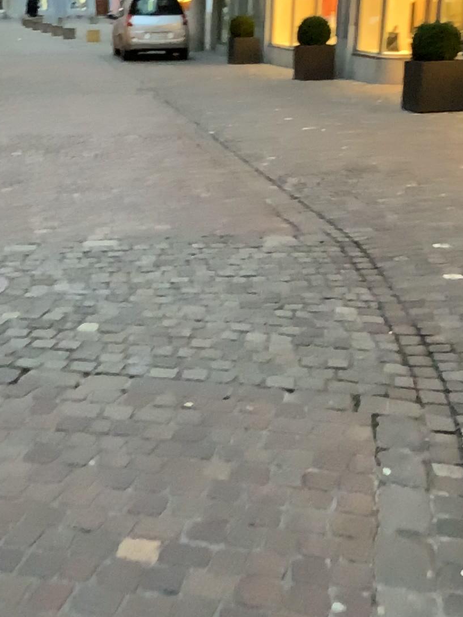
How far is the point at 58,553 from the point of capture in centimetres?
218

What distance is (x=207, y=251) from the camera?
4.99 metres

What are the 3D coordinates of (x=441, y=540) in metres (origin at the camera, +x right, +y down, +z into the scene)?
(0.54, 0.60, 2.34)

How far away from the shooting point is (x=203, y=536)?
7.50ft

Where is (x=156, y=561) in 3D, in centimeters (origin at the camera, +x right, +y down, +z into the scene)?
(-18, 61, 217)

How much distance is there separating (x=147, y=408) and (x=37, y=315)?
1.10 m

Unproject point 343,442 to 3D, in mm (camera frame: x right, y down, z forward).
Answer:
(350, 421, 2847)

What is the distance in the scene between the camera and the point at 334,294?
4.35 meters

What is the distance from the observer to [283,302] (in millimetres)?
4196

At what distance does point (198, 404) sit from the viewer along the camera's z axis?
3.07 m

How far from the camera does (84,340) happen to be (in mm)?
3624

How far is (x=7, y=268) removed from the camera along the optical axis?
4.57 meters

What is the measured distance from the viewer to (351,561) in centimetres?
222
